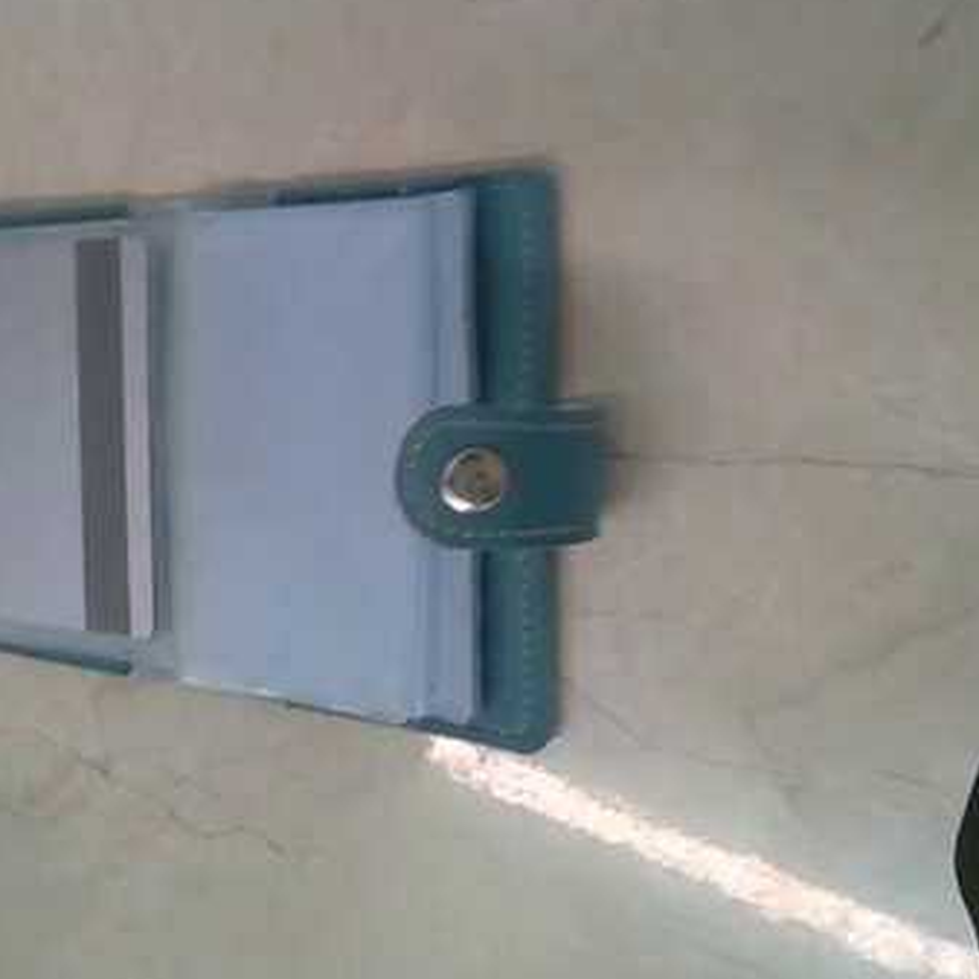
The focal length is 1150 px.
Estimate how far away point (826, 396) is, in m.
0.179
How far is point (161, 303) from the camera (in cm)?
23.6
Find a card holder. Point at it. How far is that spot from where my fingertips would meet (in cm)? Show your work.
Where the fingertips would meet: at (411, 832), depth ≈ 9.3 cm
Card holder: at (286, 570), depth ≈ 22.3 cm
Forward = object depth - fingertip depth = 22.3 - 9.3 = 13.0 cm
Right of the fingertips ≈ -2.2 cm
Down from the fingertips ≈ -0.2 cm
Straight-line distance = sqrt(forward^2 + right^2 + down^2) = sqrt(13.0^2 + (-2.2)^2 + (-0.2)^2) = 13.2 cm
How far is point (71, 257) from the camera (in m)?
0.248
